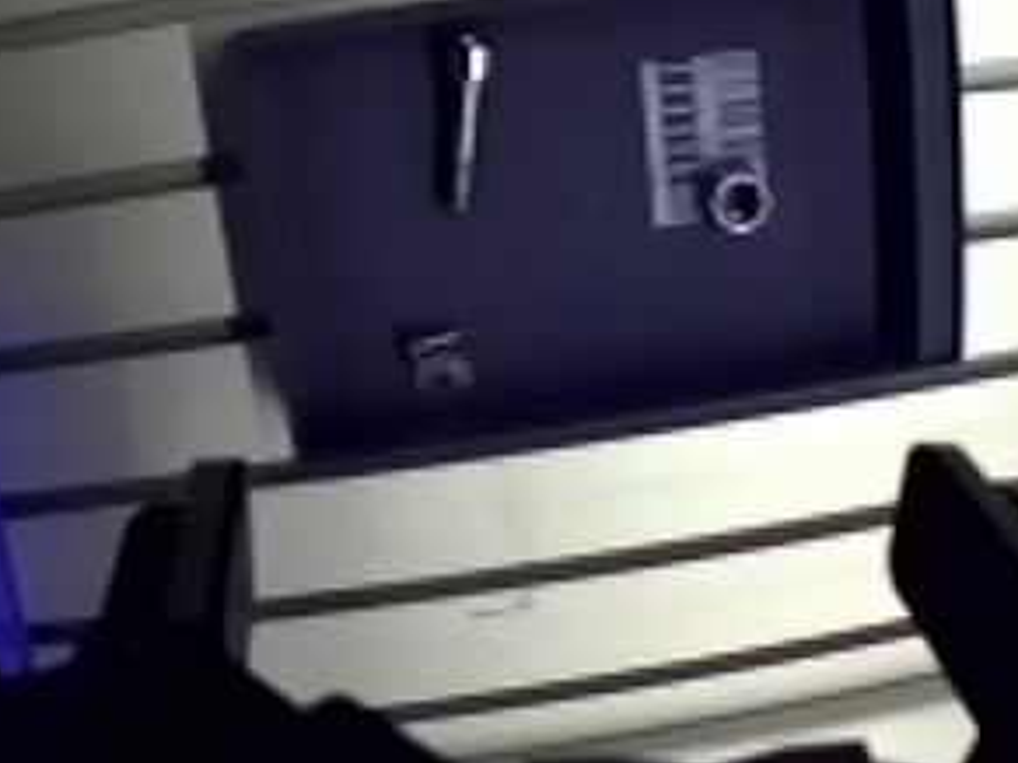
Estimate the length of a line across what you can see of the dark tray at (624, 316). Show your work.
Actual span ≈ 22.0 cm
Edges: (232, 250), (957, 157)
Apparent span = √((957 − 232)² + (250 − 157)²) = 731 px
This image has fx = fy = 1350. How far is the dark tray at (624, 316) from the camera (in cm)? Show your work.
Distance = focal length × actual span / apparent span = 1350 × 22.0 / 731 = 40.6 cm
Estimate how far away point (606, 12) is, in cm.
37.4
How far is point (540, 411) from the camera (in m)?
0.413
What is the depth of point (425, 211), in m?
0.393
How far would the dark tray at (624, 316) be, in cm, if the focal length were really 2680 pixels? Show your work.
Distance = focal length × actual span / apparent span = 2680 × 22.0 / 731 = 80.7 cm
